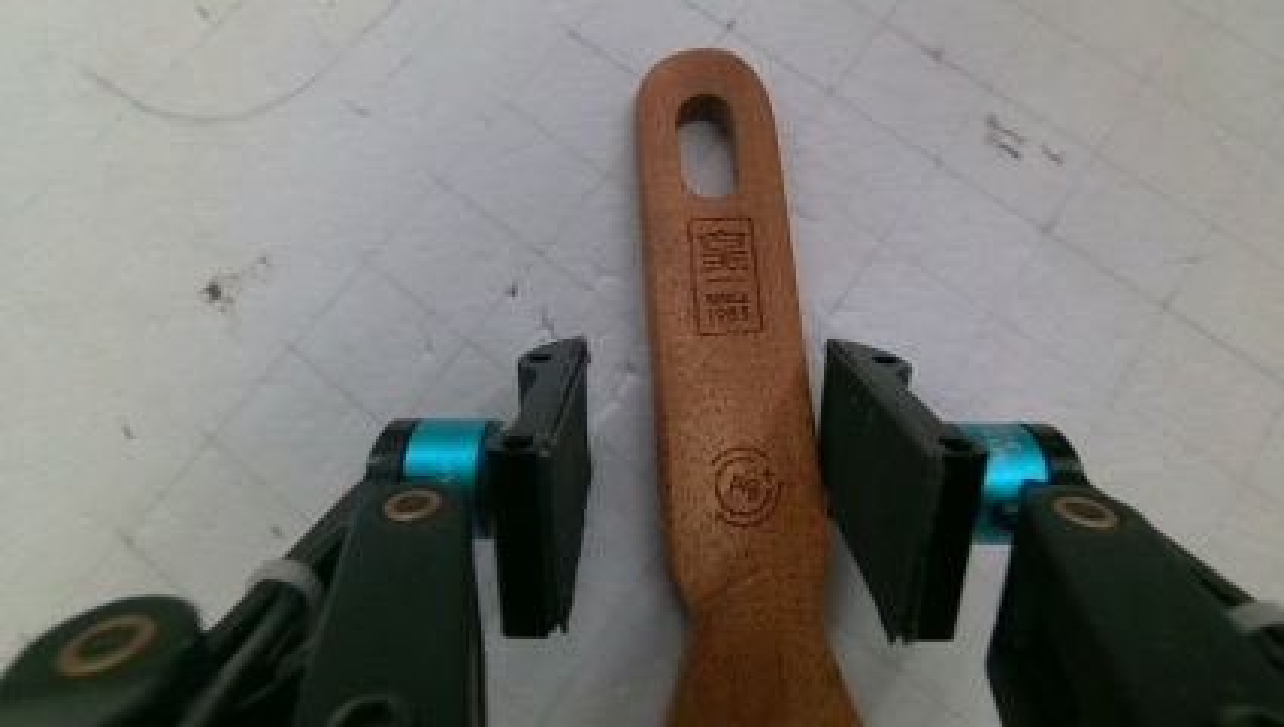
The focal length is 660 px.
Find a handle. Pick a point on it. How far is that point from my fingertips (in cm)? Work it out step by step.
Where the fingertips would meet: pixel (698, 407), depth ≈ 11.4 cm
Handle: pixel (746, 522), depth ≈ 9.9 cm
Forward = object depth - fingertip depth = 9.9 - 11.4 = -1.5 cm
Right of the fingertips ≈ 0.6 cm
Down from the fingertips ≈ 1.6 cm
Straight-line distance = √(forward² + right² + down²) = √((-1.5)² + 0.6² + 1.6²) = 2.3 cm
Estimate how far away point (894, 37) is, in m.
0.128
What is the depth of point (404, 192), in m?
0.120
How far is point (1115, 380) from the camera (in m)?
0.113
